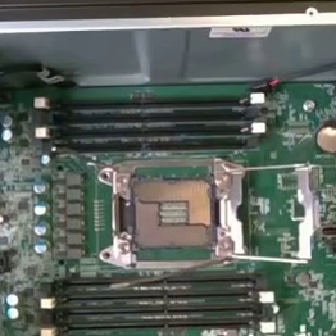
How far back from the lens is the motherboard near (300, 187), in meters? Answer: 0.357 meters.
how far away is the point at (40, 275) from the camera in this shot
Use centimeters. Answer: 35.4 centimeters.
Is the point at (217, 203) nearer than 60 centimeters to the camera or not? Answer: Yes.
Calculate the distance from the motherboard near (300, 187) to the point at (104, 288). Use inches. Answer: 6.1 inches.
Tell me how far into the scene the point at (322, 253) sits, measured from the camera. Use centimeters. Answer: 35.4 centimeters.
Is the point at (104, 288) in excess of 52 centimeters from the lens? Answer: No.
